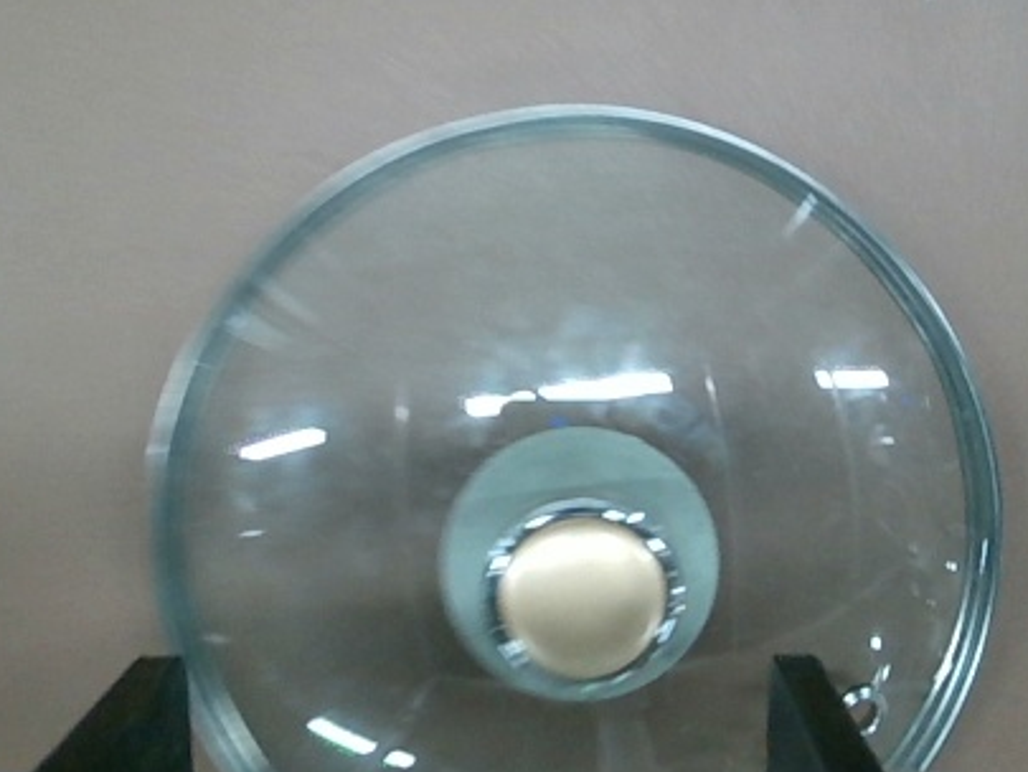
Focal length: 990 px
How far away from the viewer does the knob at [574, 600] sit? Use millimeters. About 222 mm.
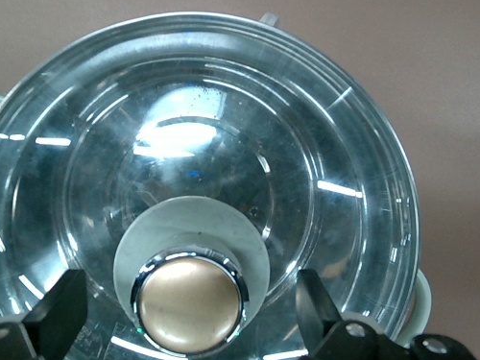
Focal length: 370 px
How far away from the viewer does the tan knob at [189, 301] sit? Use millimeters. About 138 mm.
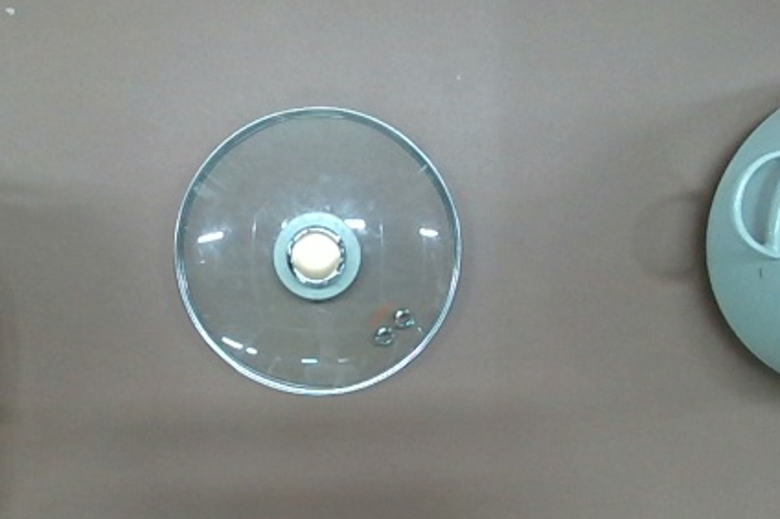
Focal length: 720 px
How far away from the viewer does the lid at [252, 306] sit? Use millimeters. About 607 mm.
